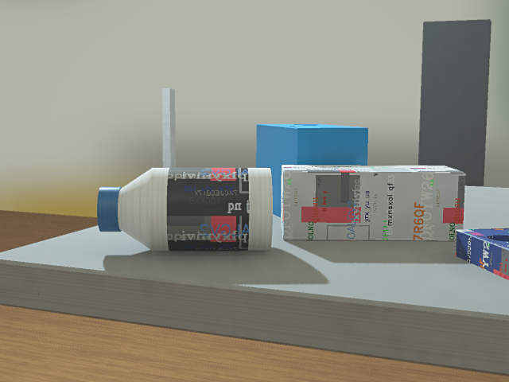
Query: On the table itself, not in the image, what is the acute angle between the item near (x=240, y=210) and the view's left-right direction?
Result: 3°
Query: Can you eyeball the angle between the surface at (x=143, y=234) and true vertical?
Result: 26°
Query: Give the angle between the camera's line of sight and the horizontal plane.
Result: 7°
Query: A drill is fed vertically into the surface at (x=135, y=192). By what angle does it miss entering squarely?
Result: 59°
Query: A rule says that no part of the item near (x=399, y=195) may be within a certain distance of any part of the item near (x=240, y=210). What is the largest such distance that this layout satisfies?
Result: 13 millimetres
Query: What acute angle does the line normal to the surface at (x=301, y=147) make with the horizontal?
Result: 0°
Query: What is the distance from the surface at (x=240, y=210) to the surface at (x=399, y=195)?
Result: 128 millimetres
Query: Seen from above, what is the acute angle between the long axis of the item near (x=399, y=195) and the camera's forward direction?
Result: 90°
